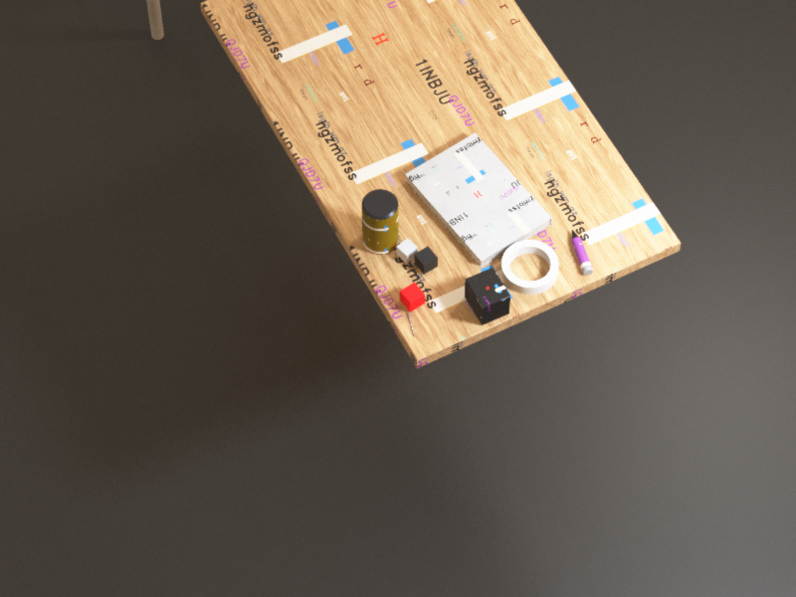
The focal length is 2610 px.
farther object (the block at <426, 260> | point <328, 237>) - Point <328, 237>
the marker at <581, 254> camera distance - 476 cm
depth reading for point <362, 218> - 472 cm
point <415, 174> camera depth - 485 cm
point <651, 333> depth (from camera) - 544 cm
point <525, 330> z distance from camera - 544 cm
